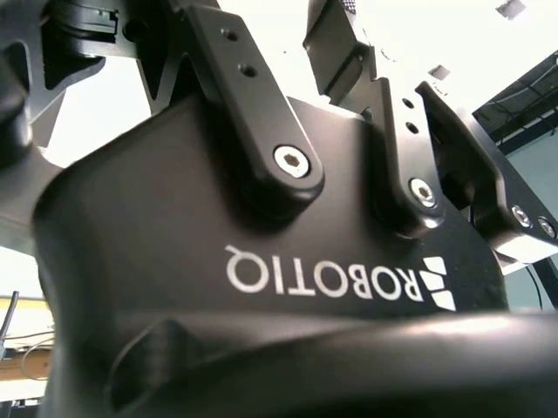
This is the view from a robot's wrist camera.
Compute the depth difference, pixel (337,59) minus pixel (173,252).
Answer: Estimated 67 mm.
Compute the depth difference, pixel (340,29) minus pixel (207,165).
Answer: Estimated 55 mm.
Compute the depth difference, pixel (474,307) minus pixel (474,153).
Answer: Estimated -32 mm.
